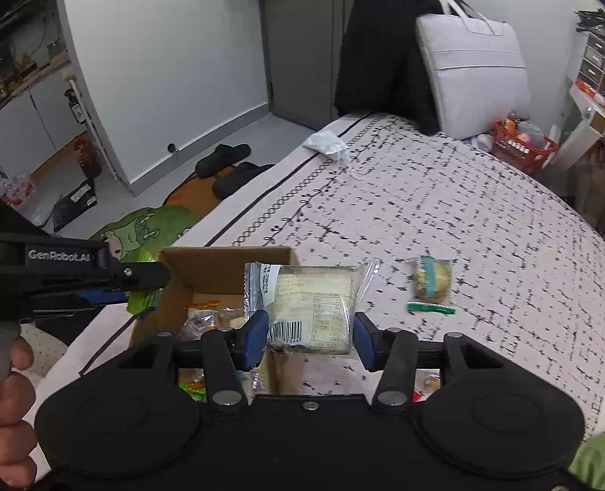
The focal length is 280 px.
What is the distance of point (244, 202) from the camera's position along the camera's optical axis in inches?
17.07

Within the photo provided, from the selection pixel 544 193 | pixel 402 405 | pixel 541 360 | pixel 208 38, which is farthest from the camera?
pixel 208 38

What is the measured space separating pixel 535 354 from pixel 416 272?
0.20 m

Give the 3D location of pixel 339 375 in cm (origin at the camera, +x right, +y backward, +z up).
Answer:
(3.1, -28.2, -13.7)

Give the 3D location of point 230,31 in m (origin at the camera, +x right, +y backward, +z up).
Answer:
(-0.390, -1.033, 1.056)

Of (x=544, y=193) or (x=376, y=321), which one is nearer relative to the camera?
(x=376, y=321)

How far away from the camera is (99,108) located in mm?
793

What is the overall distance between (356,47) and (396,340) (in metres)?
0.61

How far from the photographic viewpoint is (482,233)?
0.38 meters

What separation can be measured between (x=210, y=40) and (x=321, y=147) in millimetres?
1074

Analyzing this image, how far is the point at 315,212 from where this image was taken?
1.390 feet

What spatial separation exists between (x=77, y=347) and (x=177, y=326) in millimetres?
191

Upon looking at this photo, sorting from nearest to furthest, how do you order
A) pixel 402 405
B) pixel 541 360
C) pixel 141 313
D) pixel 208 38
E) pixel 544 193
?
pixel 402 405
pixel 141 313
pixel 541 360
pixel 544 193
pixel 208 38

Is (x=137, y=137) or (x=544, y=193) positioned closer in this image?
(x=544, y=193)

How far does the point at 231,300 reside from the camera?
1.104 ft

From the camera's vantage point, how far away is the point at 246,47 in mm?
1160

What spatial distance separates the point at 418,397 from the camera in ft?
0.83

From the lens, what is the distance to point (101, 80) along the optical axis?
2.378 feet

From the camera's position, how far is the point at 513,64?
0.46 meters

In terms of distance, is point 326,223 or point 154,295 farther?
point 326,223

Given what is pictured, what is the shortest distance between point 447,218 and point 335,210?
176 millimetres

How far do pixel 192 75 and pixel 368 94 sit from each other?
0.97m

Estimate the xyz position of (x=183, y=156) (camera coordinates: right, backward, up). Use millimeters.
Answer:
(-635, -1254, 457)
